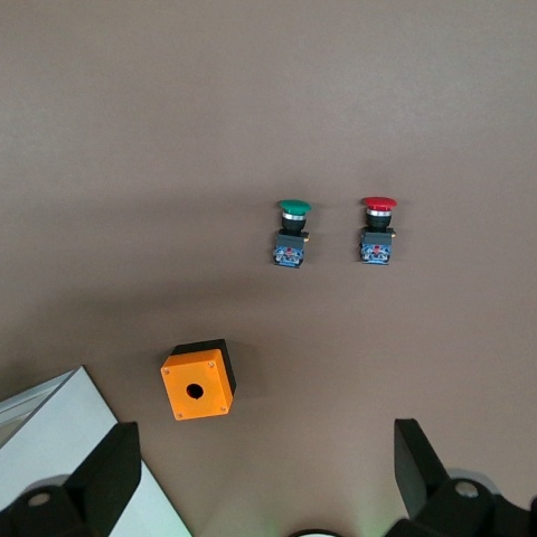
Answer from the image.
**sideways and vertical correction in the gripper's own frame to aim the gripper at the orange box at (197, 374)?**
10.9cm left, 11.4cm down.

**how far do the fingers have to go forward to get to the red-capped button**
35.6cm.

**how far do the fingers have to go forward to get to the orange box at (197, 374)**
36.9cm.

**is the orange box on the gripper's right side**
No.

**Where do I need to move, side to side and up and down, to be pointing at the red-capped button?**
10.9cm right, 9.7cm up.

